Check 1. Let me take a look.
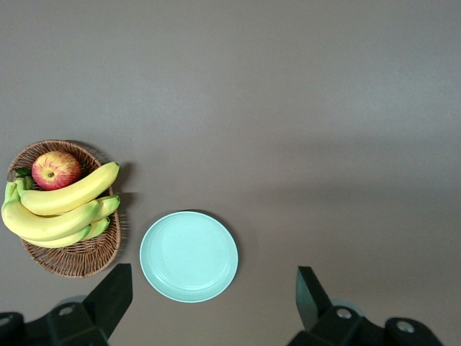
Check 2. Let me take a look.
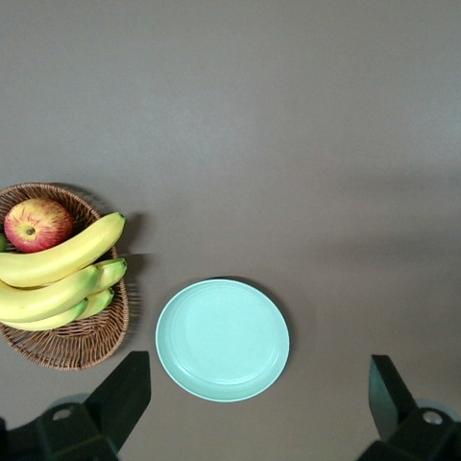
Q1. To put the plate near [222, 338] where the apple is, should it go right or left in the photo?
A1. left

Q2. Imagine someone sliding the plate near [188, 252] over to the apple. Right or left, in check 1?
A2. left

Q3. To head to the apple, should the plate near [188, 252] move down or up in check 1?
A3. up

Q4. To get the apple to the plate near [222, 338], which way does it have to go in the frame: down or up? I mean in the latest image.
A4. down

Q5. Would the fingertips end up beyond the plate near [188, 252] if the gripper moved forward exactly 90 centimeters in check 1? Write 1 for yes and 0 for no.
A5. 1

